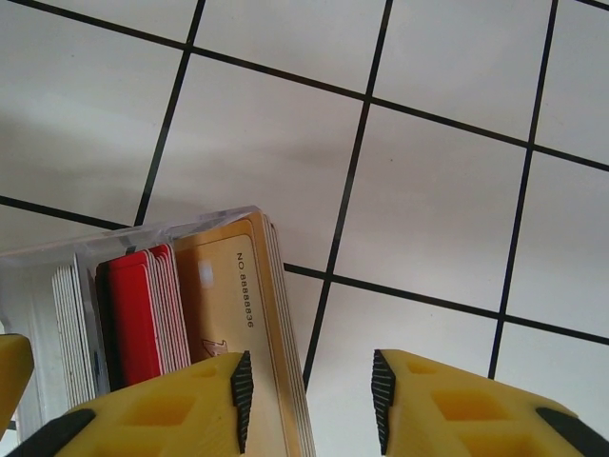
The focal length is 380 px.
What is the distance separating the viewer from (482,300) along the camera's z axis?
0.206 m

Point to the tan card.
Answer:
[228,314]

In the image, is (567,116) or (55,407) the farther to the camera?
(567,116)

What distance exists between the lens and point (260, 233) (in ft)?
0.408

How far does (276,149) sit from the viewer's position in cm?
19.9

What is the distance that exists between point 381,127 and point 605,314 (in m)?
0.169

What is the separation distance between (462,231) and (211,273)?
143 millimetres

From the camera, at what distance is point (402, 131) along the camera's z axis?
0.682 feet

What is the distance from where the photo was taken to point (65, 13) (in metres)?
0.191

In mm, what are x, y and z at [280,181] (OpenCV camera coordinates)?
(-13, -27, 198)

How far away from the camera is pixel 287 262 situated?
195mm

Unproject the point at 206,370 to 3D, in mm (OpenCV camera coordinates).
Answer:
(-21, 29, 80)

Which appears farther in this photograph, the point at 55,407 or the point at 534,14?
the point at 534,14

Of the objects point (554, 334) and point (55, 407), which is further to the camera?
point (554, 334)

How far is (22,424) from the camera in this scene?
174mm

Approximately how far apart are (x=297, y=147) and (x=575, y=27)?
0.188 meters

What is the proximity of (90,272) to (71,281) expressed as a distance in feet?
0.050

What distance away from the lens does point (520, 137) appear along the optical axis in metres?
0.217
